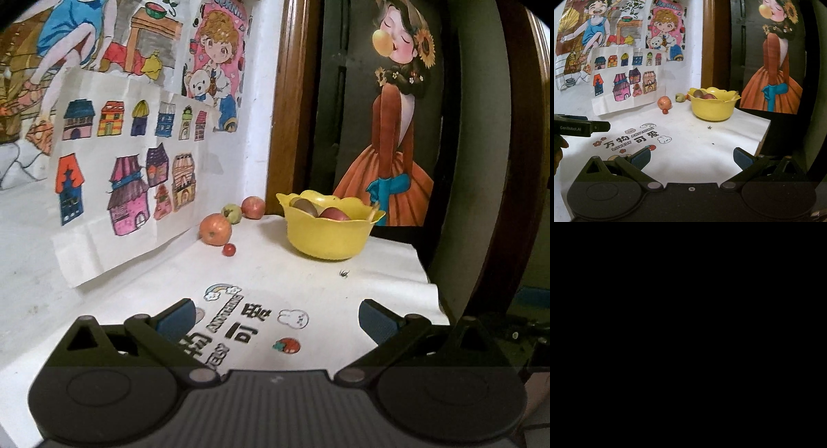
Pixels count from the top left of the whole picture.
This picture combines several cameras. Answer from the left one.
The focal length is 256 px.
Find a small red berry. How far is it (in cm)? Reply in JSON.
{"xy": [229, 249], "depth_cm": 47.4}
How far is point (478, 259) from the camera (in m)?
1.015
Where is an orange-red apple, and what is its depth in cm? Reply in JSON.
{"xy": [215, 229], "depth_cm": 49.5}
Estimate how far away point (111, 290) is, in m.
0.311
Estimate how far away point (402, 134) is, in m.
0.962
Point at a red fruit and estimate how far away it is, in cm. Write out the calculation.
Location: (335, 214)
Edges: (322, 211), (348, 216)
Size in the image = sqrt((348 - 322)^2 + (216 - 211)^2) = 26 px
Physical size: about 4.9 cm
Distance from the camera = focal length * physical size / size in the image = 256 * 4.9 / 26 = 48.2 cm
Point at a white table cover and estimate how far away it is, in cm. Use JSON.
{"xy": [261, 275], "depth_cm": 42.4}
